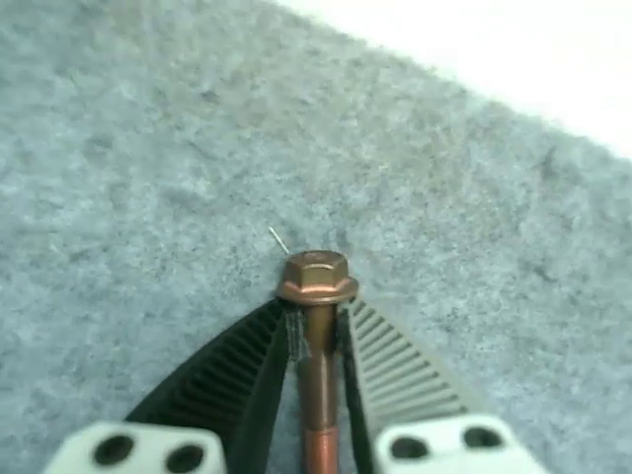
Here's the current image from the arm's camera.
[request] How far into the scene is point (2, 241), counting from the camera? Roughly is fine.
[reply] Approx. 11cm.
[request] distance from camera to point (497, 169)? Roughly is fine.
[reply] Approx. 13cm.
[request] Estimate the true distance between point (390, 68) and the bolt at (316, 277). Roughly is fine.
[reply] Approx. 6cm.
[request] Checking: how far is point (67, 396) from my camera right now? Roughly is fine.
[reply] Approx. 12cm.
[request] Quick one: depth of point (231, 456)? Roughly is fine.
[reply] Approx. 8cm.
